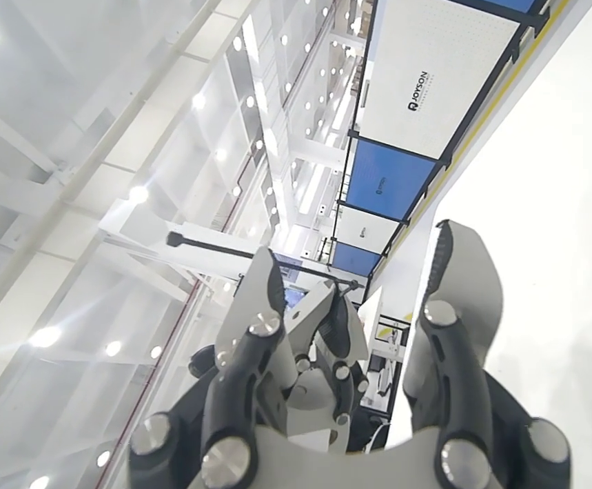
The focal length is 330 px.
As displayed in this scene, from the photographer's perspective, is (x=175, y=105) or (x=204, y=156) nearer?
(x=175, y=105)

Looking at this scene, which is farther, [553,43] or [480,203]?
[553,43]

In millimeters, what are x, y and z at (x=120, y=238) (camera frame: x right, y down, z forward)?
(-2869, -86, 5964)

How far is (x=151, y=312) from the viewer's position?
25.059 feet

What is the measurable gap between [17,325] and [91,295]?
1071 mm

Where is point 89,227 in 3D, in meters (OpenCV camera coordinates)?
(-3.195, -0.257, 5.719)

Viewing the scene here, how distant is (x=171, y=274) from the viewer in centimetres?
769.7

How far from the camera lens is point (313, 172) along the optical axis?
25.405ft

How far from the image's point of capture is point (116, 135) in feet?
20.486

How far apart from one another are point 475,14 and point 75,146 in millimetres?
6498

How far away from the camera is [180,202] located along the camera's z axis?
7.386 metres

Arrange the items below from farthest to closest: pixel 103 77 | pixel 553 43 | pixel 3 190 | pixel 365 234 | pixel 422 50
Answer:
pixel 103 77, pixel 3 190, pixel 365 234, pixel 422 50, pixel 553 43

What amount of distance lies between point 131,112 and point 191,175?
5.098 feet

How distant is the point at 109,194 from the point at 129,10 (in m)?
3.343

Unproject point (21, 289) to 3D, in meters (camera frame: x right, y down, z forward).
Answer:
(-4.001, 0.688, 5.515)

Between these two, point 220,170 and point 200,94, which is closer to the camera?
point 200,94

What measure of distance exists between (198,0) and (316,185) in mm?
4607

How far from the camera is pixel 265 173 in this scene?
8.529 m

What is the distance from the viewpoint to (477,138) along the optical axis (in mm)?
2258

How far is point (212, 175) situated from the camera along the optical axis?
7.927 metres

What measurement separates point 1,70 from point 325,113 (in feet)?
18.533

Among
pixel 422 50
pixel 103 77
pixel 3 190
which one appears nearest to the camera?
pixel 422 50

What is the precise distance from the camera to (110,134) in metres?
6.155
